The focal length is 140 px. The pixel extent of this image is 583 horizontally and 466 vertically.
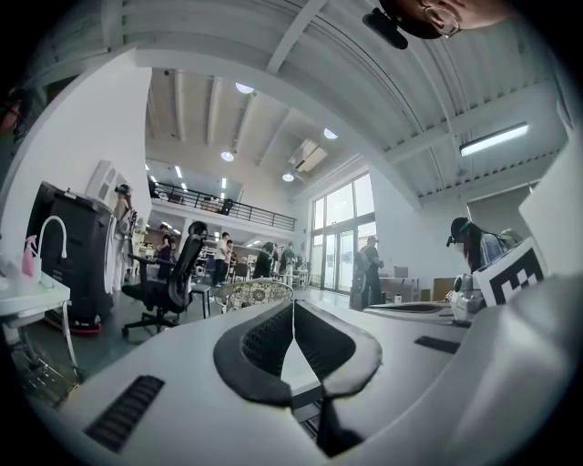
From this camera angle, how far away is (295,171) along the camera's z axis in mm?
5957

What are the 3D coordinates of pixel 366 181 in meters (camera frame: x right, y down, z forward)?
(2.592, -1.762, 4.248)

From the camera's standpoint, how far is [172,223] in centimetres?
440.8

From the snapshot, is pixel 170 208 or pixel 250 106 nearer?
pixel 250 106

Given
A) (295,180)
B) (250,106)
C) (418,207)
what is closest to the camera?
(418,207)

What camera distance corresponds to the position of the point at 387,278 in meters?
2.694

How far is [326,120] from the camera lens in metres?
1.198

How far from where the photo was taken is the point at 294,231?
6955 millimetres

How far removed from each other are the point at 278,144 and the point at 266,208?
2874mm

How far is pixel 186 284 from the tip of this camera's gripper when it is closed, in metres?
1.353

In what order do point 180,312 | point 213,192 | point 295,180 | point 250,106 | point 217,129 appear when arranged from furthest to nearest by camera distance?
point 295,180 → point 213,192 → point 217,129 → point 250,106 → point 180,312

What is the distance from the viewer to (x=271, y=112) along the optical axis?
3.657m

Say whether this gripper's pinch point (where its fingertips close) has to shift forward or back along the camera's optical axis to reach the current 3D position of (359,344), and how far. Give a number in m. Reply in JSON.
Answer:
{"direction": "back", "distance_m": 0.061}

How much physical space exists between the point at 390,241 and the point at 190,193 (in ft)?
23.720

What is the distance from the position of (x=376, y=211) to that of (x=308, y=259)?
11.241ft

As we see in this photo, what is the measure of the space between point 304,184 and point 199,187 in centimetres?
475.4

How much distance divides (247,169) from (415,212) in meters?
6.332

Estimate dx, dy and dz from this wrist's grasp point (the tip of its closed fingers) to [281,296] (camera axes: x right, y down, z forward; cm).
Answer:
(-7.1, 33.2, 67.4)

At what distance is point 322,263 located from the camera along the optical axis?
17.728 feet

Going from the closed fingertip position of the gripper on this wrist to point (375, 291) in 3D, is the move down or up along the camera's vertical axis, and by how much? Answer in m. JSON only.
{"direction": "down", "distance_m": 1.253}

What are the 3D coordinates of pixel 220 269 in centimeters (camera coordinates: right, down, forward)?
(-208.9, 111.1, 375.0)

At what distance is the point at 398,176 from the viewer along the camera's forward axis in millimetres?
1815

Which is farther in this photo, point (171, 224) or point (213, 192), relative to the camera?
point (213, 192)

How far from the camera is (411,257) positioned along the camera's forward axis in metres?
2.578

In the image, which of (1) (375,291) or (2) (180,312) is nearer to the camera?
(2) (180,312)

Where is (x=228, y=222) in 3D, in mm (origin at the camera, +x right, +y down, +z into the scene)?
(-2635, -417, 5435)

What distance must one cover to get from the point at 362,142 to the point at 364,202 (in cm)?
324.7
